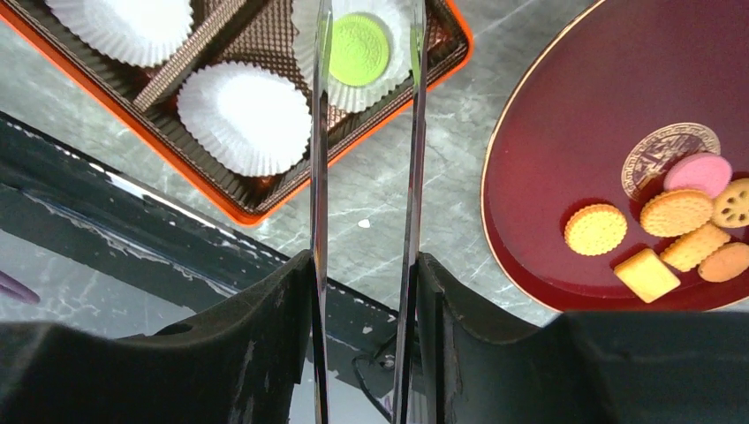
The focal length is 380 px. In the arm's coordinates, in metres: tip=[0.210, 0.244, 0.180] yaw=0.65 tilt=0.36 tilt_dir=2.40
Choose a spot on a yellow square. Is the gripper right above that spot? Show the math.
Yellow square: pixel (643, 273)
Spot straight below the gripper: (389, 127)
Error right in the image: about 0.230 m
Error up in the image: about -0.128 m
Image right, in the arm's axes = (cos(yaw), sin(yaw)) = (cos(0.65), sin(0.65)) = (0.796, 0.605)
Image up, in the arm's axes = (-sin(yaw), cos(yaw)) = (-0.605, 0.796)
Move = error right * image right + error up * image up = 0.230 * (0.796, 0.605) + (-0.128) * (-0.605, 0.796) = (0.261, 0.037) m
New position = tip + move = (0.210, 0.244) + (0.261, 0.037) = (0.471, 0.281) m
Length of the move = sqrt(0.261^2 + 0.037^2) = 0.264 m
Lined up (within 0.02 m)? 0.264 >= 0.02, so no
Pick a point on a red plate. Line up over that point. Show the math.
Red plate: pixel (631, 96)
Spot straight below the gripper: (389, 127)
Error right in the image: about 0.173 m
Error up in the image: about 0.026 m
Image right, in the arm's axes = (cos(yaw), sin(yaw)) = (cos(0.65), sin(0.65)) = (0.796, 0.605)
Image up, in the arm's axes = (-sin(yaw), cos(yaw)) = (-0.605, 0.796)
Move = error right * image right + error up * image up = 0.173 * (0.796, 0.605) + 0.026 * (-0.605, 0.796) = (0.122, 0.125) m
New position = tip + move = (0.210, 0.244) + (0.122, 0.125) = (0.332, 0.369) m
Length of the move = sqrt(0.122^2 + 0.125^2) = 0.175 m
Lined up already (within 0.02 m)? 0.175 >= 0.02, so no
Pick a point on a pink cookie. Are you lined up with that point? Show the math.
Pink cookie: pixel (703, 171)
Spot straight below the gripper: (389, 127)
Error right in the image: about 0.241 m
Error up in the image: about -0.028 m
Image right, in the arm's axes = (cos(yaw), sin(yaw)) = (cos(0.65), sin(0.65)) = (0.796, 0.605)
Image up, in the arm's axes = (-sin(yaw), cos(yaw)) = (-0.605, 0.796)
Move = error right * image right + error up * image up = 0.241 * (0.796, 0.605) + (-0.028) * (-0.605, 0.796) = (0.209, 0.124) m
New position = tip + move = (0.210, 0.244) + (0.209, 0.124) = (0.419, 0.368) m
Length of the move = sqrt(0.209^2 + 0.124^2) = 0.243 m
Lined up (within 0.02 m)? 0.243 >= 0.02, so no
